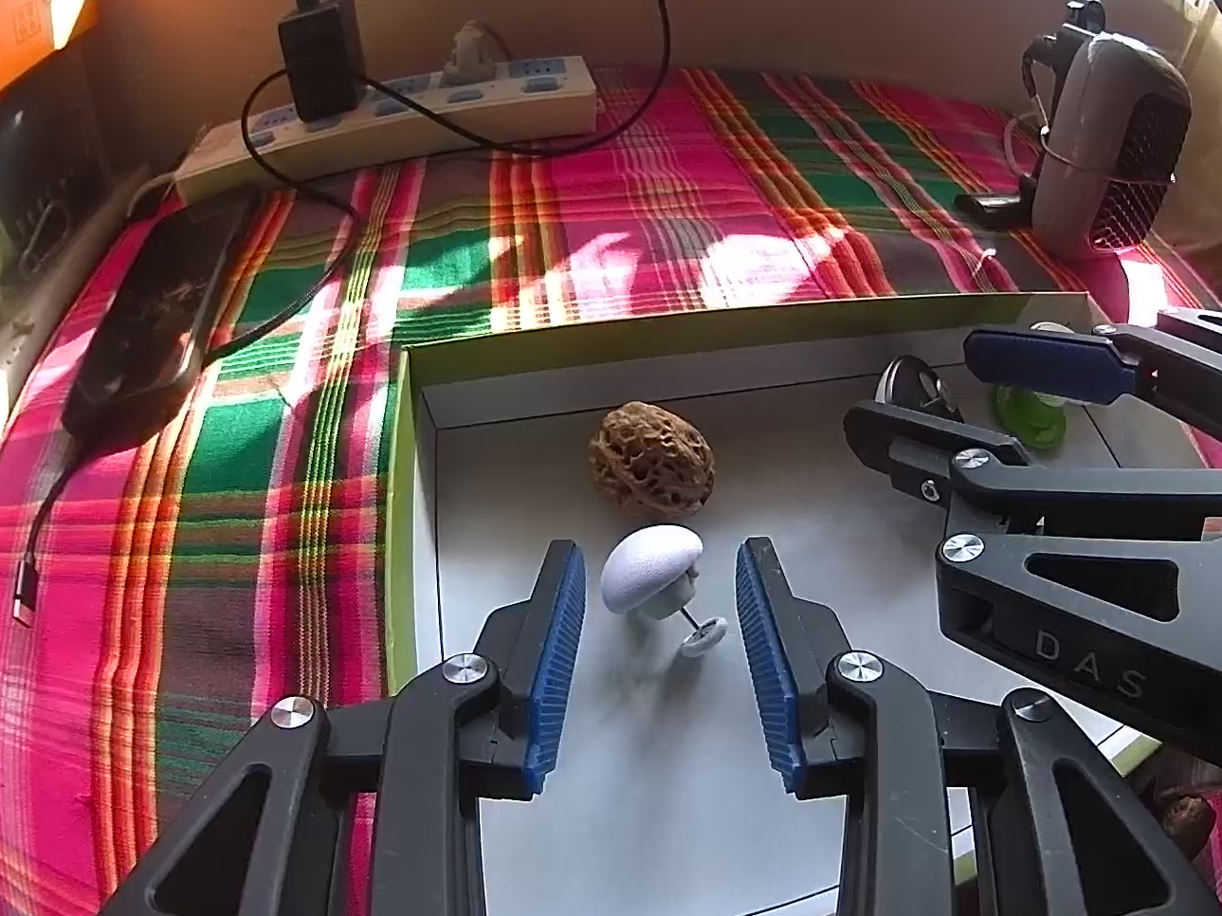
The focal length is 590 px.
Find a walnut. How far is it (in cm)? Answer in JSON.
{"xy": [649, 458], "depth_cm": 13.4}
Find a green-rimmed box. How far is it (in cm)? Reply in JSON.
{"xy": [665, 865], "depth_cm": 9.8}
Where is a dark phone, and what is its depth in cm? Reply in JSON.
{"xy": [171, 261], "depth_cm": 20.1}
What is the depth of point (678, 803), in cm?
10.8
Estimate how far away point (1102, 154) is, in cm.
20.6
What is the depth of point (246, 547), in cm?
13.6
